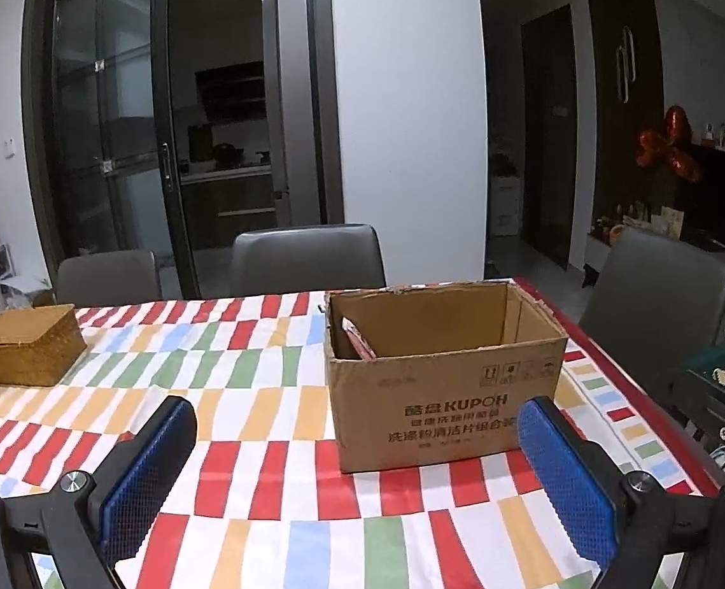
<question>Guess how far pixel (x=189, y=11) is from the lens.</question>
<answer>Around 2753 millimetres.</answer>
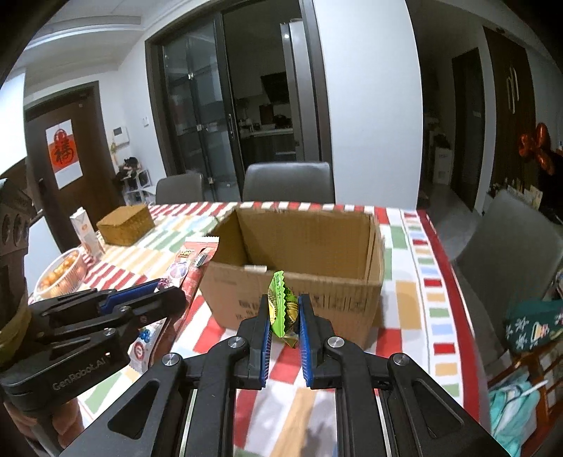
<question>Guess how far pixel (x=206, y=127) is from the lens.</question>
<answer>Around 1580 millimetres.</answer>
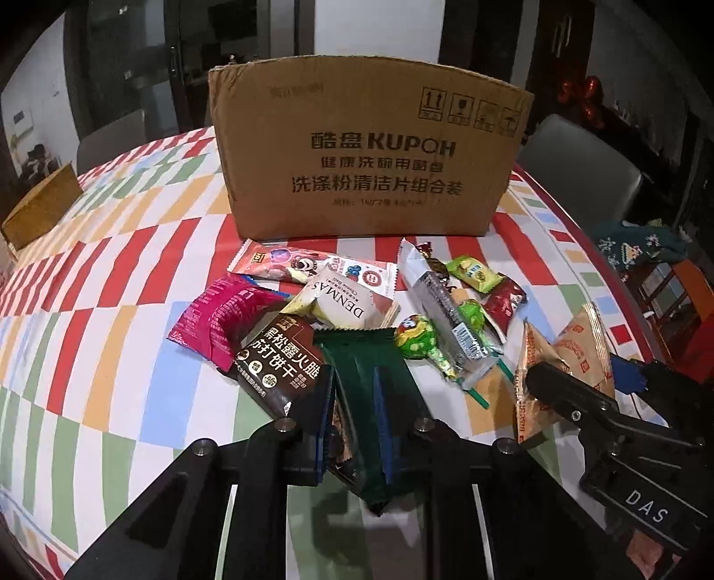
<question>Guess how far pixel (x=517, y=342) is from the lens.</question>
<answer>Around 177 millimetres.</answer>
